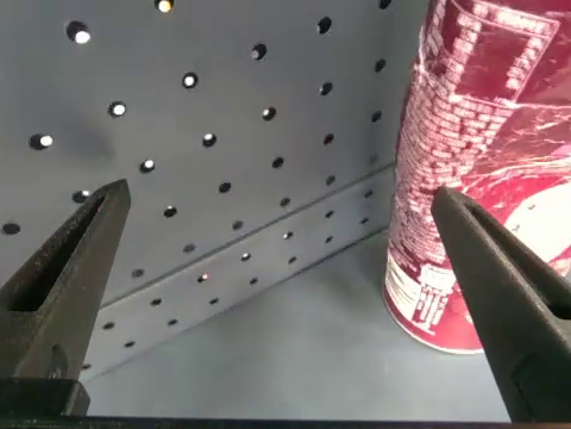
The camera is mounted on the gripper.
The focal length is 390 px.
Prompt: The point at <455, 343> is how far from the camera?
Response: 19.6 centimetres

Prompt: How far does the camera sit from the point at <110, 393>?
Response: 19.5 centimetres

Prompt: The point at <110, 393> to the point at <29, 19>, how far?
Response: 17.9 centimetres

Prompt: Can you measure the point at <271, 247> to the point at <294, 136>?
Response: 6.6 centimetres

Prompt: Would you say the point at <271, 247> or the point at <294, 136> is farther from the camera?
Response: the point at <271, 247>

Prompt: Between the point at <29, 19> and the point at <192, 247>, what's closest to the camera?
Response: the point at <29, 19>

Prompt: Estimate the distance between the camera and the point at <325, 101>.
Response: 15.7 centimetres

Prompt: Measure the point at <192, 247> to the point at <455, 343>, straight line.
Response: 13.5 centimetres

